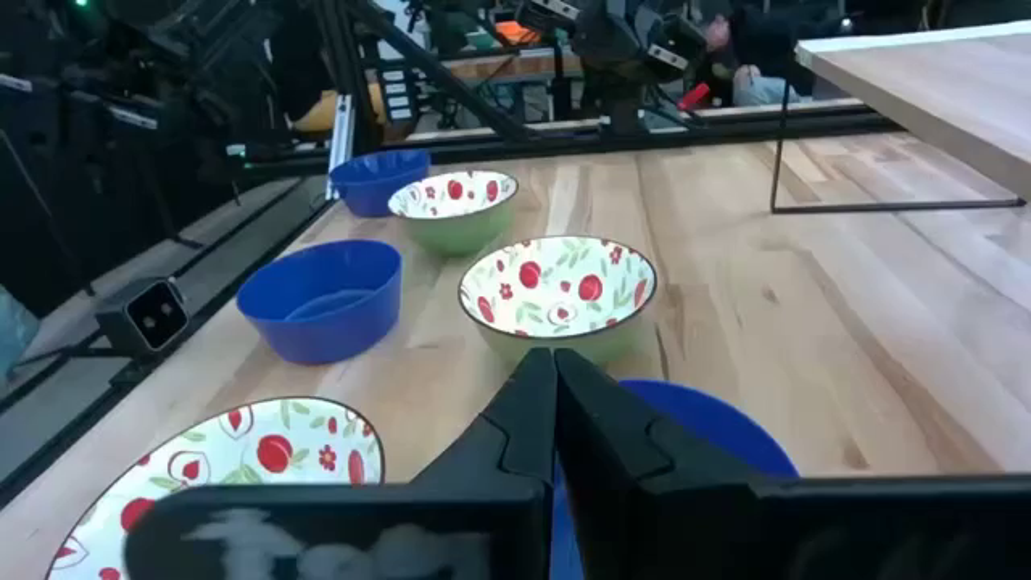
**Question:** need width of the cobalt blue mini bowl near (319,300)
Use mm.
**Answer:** 99 millimeters

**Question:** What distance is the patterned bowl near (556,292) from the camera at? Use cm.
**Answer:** 38.2 centimeters

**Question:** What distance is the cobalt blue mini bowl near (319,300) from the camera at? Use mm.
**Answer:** 435 millimeters

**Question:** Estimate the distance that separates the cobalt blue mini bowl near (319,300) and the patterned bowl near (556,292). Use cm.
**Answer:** 20.0 centimeters

